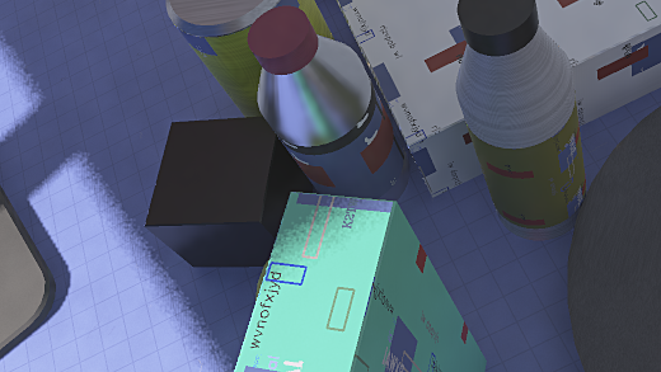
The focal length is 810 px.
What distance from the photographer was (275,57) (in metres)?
0.368

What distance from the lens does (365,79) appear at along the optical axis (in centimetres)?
40.4

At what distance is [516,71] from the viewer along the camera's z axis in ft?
1.047

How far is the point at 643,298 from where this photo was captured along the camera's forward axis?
0.387 meters

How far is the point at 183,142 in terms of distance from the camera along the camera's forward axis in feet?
1.531

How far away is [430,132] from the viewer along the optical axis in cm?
41.6

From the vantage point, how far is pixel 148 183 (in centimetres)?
53.9
